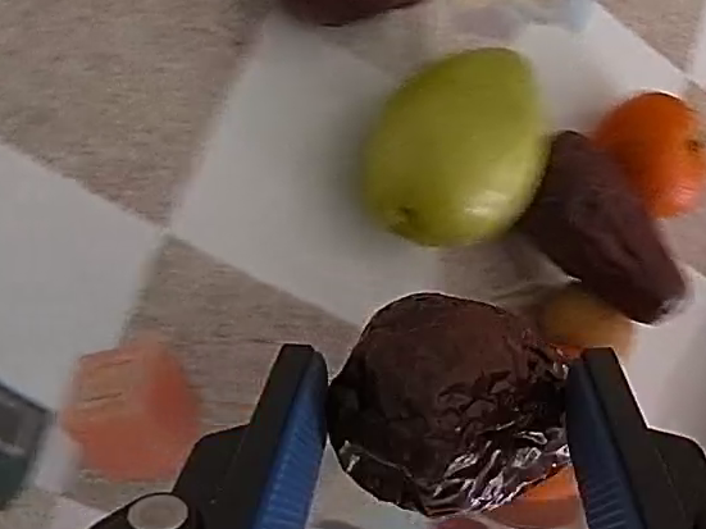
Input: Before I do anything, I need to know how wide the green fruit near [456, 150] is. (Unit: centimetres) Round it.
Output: 4cm
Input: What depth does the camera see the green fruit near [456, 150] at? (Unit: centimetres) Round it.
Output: 17cm
